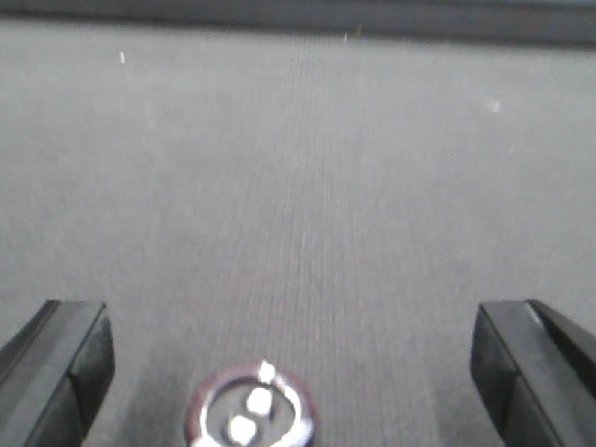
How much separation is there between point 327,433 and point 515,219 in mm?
159

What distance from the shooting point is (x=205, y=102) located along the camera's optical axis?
0.364m

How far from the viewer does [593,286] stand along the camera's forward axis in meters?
0.226

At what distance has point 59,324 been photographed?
0.100 meters

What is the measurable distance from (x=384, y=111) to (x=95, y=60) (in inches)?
9.13

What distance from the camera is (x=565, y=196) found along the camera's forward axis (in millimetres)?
286

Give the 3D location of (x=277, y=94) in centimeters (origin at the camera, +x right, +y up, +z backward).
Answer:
(-1.5, 9.3, -38.5)

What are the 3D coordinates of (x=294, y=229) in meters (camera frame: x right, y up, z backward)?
(-0.002, -0.003, -0.245)

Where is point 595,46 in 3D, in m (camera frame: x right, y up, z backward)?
(0.287, 0.172, -0.523)

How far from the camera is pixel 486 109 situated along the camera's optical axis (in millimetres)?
383

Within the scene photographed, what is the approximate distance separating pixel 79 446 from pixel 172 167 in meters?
0.206

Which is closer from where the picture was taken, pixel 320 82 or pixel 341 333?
pixel 341 333

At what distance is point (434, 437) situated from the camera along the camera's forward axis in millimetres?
155

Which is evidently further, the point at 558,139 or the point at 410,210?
the point at 558,139

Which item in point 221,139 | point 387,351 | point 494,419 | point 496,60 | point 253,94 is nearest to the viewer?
point 494,419

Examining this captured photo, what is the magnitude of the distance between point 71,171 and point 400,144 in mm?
187

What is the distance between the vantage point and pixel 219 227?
0.796 feet

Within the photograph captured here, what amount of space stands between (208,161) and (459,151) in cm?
14.9

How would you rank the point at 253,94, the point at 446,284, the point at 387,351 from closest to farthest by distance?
the point at 387,351
the point at 446,284
the point at 253,94

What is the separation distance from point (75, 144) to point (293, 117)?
0.441 feet

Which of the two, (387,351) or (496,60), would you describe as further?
(496,60)

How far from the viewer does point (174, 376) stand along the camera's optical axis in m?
0.168

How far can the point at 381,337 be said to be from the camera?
0.625 ft
